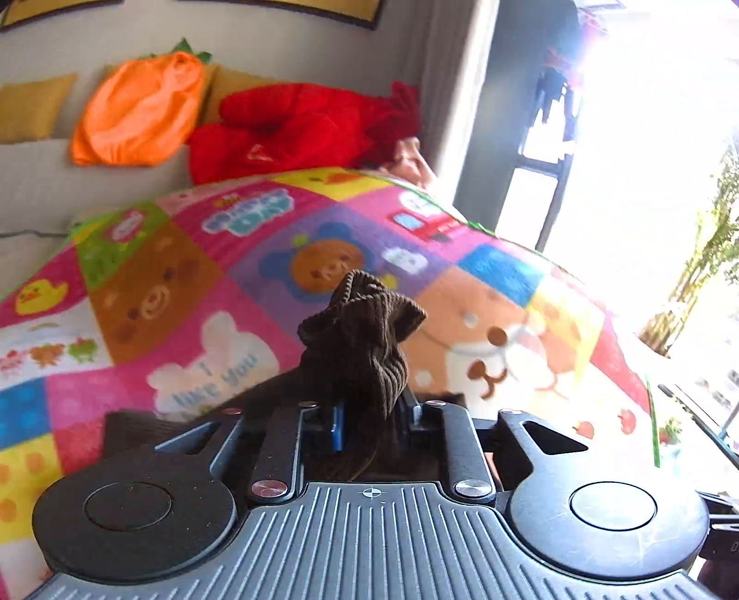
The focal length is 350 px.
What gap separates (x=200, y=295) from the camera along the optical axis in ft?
1.29

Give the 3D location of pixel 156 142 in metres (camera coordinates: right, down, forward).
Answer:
(-0.537, -0.408, 0.676)

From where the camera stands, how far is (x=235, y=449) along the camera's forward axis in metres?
0.08

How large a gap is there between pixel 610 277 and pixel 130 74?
2676 mm

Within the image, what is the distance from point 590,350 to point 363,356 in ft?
1.09

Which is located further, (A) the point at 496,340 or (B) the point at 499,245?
(B) the point at 499,245

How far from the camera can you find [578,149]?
2028mm

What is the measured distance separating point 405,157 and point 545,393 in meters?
0.54

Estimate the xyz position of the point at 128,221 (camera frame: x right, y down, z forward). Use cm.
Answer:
(-44.3, -15.2, 50.6)

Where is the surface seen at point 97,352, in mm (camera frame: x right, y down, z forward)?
(-344, 60, 332)

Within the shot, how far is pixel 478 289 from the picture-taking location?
37.1 centimetres

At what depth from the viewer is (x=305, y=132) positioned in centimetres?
67.1

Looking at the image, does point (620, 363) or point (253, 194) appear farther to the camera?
point (253, 194)

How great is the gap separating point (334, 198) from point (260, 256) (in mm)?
157

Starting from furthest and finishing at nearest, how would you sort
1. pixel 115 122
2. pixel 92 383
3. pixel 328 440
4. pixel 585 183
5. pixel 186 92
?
pixel 585 183 → pixel 186 92 → pixel 115 122 → pixel 92 383 → pixel 328 440

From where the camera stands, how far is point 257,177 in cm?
60.0

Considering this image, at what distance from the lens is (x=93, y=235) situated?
19.92 inches

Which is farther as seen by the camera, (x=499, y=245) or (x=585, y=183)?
(x=585, y=183)

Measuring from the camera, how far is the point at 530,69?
0.81 meters

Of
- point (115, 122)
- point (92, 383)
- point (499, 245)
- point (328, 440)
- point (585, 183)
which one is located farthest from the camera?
point (585, 183)

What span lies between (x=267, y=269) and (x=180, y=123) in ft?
2.13

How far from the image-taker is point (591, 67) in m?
1.28

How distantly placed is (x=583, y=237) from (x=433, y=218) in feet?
7.27
